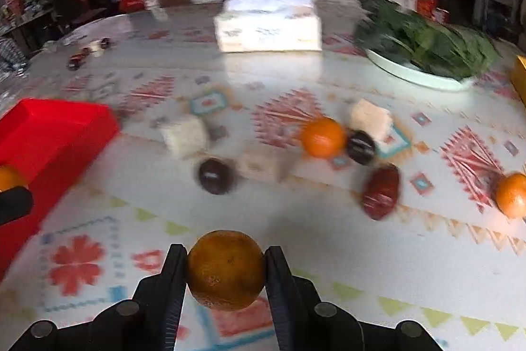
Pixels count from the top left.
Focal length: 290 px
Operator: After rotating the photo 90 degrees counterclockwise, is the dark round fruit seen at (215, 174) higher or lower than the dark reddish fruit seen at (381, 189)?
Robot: Lower.
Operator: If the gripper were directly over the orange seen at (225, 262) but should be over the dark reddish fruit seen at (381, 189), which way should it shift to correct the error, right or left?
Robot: Right.
